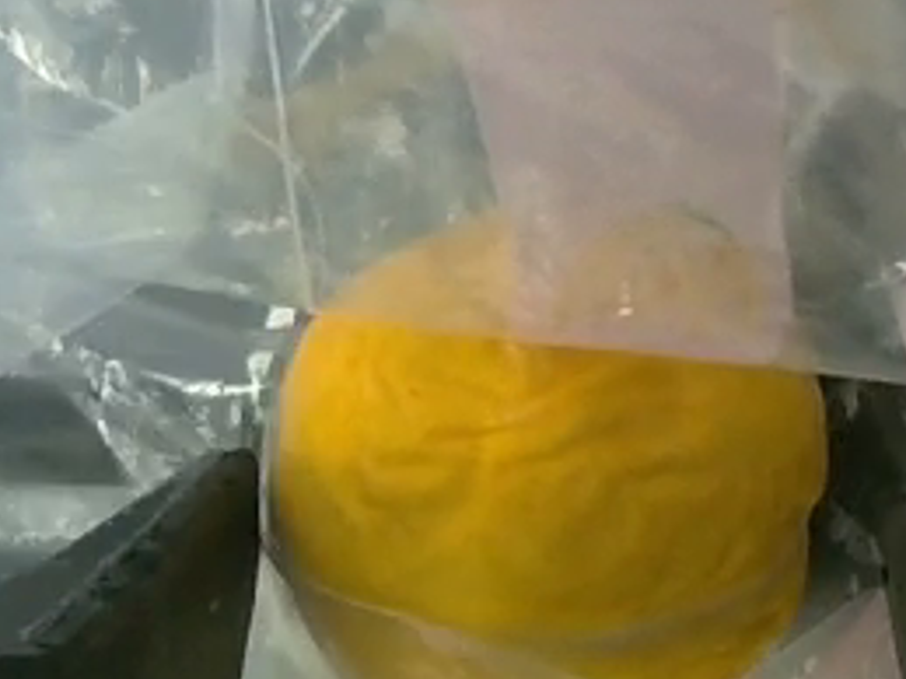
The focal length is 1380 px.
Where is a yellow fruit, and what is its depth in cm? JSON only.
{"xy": [540, 540], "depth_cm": 12.2}
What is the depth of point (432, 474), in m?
0.12
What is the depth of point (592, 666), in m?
0.13
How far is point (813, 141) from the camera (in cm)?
14.6
